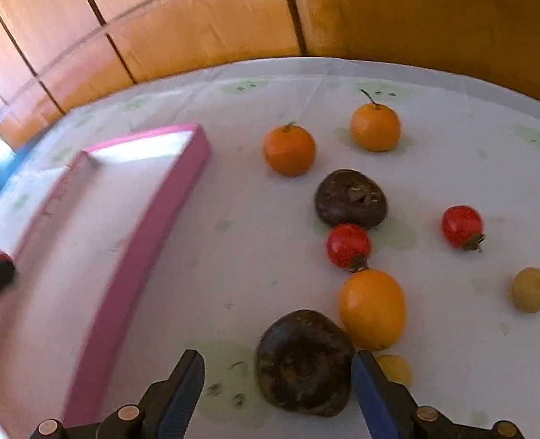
(1) For this image, is pixel (335, 419) less than 65mm away from the camera?
Solution: No.
(2) For this image, is the dark fruit located at (305, 362) less than 53mm away from the camera?
Solution: No.
(3) For this image, is pixel (299, 299) less than 90mm away from the camera?
Solution: No.
